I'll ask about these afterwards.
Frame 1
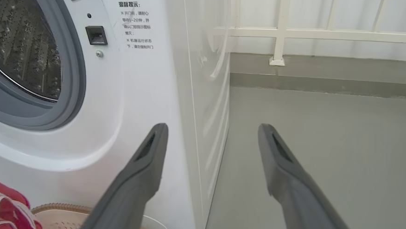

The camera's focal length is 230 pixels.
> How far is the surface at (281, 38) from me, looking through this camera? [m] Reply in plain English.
About 0.932 m.
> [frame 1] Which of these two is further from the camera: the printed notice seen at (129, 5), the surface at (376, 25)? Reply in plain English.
the surface at (376, 25)
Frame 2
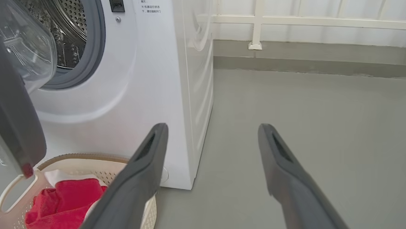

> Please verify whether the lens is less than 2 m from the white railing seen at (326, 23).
yep
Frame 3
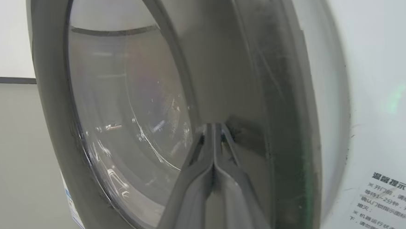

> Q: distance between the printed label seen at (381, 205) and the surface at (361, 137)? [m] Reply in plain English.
I get 0.047 m.
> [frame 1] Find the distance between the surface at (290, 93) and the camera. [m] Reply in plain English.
Somewhere near 0.944 m.
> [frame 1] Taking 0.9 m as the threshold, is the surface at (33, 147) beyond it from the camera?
nope
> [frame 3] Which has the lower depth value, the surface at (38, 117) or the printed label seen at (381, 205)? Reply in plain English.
The printed label seen at (381, 205) is nearer.
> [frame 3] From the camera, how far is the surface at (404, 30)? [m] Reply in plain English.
0.112 m.
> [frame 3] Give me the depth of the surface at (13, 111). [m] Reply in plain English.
It's roughly 1.145 m from the lens.
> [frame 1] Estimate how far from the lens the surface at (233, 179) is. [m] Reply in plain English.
Estimated at 0.629 m.
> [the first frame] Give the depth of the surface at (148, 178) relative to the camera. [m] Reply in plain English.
Maybe 0.077 m.
